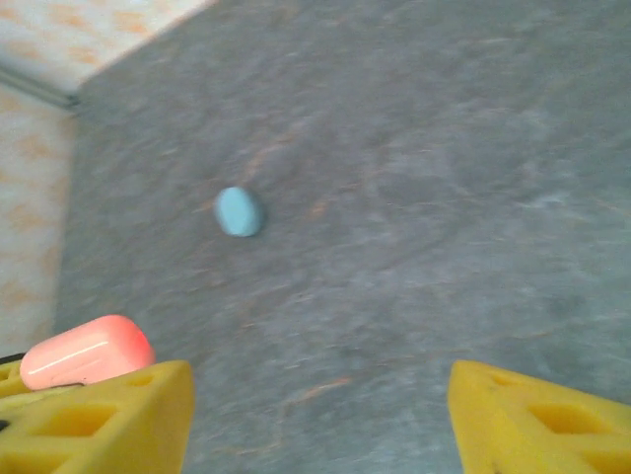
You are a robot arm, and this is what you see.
range to the spot at 502,378: 8.0 cm
dist the spot at 236,116 to the spot at 525,201: 35.3 cm
the spot at 474,151 depth estimate: 32.5 cm
the spot at 563,94 observed depth: 29.6 cm
distance the spot at 474,151 to the spot at 502,378: 28.1 cm
